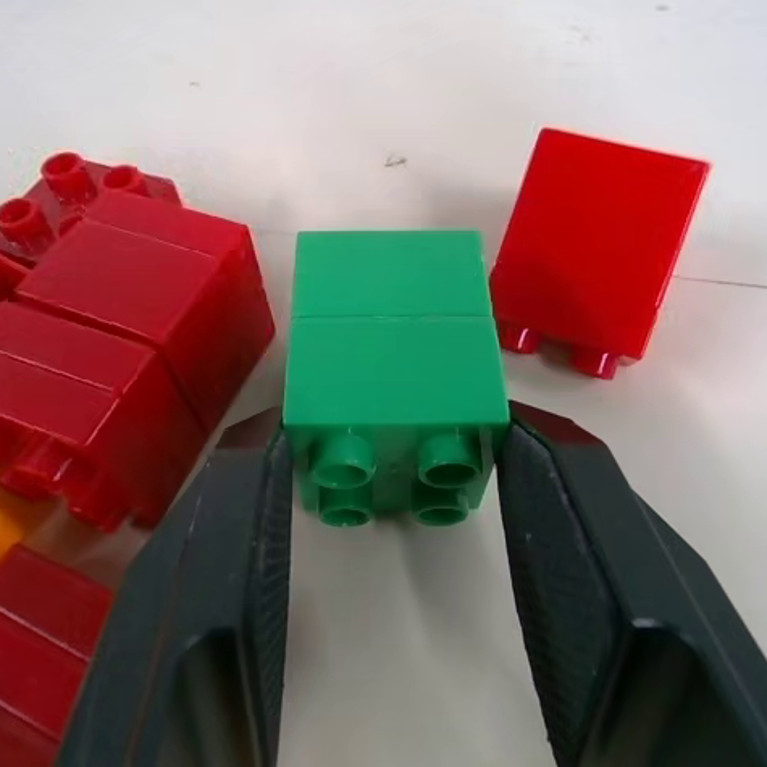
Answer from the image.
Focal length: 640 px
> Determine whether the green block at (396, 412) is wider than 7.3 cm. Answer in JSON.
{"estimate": false}
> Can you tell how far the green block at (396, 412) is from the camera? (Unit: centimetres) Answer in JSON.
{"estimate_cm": 8.7}
